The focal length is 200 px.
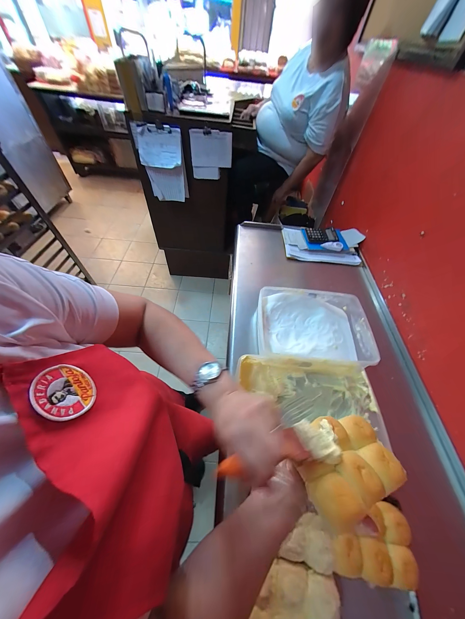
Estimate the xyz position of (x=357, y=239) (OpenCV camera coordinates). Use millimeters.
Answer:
(583, -325, 951)

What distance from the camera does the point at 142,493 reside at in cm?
18.5

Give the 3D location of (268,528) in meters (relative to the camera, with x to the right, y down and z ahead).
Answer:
(0.049, 0.297, 0.275)

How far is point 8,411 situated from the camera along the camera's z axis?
15.1cm

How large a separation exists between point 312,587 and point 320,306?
62.8cm

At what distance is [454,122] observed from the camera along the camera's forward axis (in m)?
0.718

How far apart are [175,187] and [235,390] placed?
1.268 meters

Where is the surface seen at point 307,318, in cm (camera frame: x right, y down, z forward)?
(25.5, 3.0, 69.2)

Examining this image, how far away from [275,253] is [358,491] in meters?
0.826

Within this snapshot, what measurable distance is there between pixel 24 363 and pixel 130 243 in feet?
7.465

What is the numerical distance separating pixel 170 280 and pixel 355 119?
1.624m

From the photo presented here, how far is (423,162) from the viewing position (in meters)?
0.830

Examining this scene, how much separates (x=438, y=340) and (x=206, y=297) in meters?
1.437

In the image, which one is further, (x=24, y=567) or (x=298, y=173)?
(x=298, y=173)

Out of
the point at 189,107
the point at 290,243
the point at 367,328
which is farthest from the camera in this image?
the point at 189,107

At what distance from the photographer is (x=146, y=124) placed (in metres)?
1.056

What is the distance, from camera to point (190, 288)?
1.820 metres

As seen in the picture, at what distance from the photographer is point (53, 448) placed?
15.4cm

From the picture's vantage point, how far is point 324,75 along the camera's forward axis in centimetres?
91.2

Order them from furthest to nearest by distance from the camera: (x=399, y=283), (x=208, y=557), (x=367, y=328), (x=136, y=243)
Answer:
(x=136, y=243)
(x=399, y=283)
(x=367, y=328)
(x=208, y=557)

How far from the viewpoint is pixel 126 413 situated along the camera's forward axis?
204mm

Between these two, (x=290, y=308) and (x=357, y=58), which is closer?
(x=290, y=308)

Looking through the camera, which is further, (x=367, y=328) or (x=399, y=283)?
(x=399, y=283)
